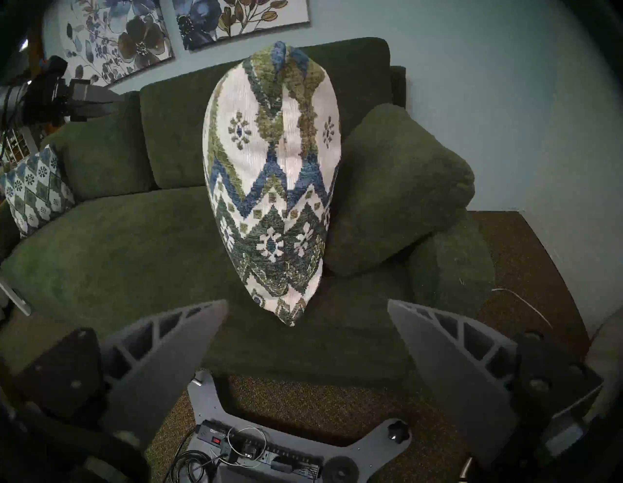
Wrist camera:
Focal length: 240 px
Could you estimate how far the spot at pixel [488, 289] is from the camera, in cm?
34.2

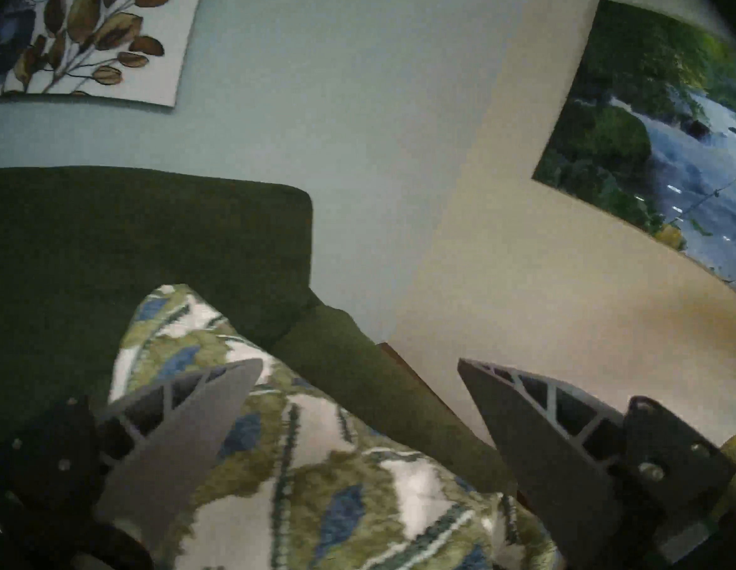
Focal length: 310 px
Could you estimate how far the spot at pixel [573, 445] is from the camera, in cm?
5.9

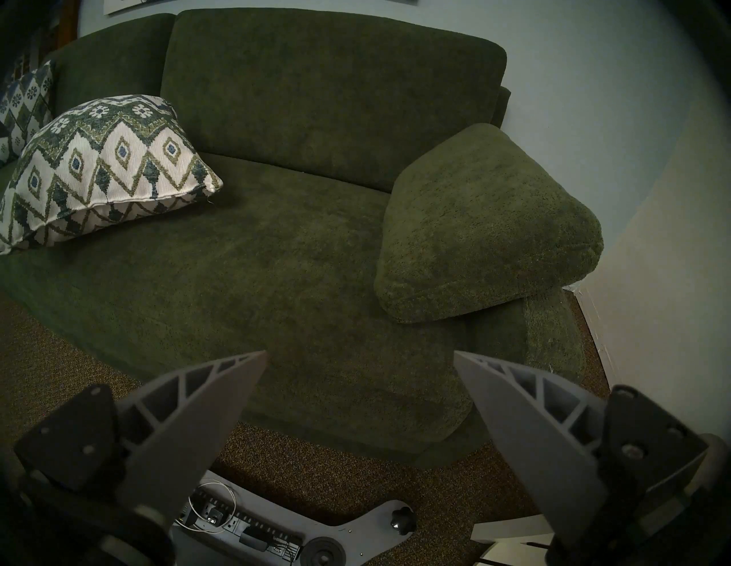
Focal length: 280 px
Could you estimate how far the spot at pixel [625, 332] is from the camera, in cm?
102.1

